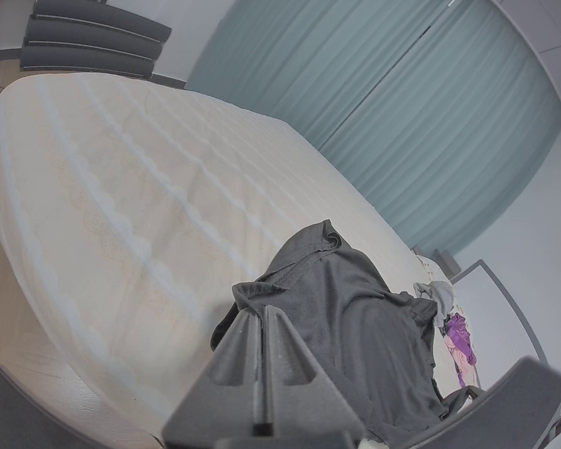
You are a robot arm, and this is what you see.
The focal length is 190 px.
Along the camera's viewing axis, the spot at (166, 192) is 7.5 inches out.
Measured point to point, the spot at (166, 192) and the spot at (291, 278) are 6.9 inches apart.
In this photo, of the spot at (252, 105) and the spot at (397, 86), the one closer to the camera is the spot at (397, 86).
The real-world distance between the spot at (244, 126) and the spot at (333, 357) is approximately 23.4 inches.
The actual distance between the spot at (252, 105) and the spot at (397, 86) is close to 50.2 inches.
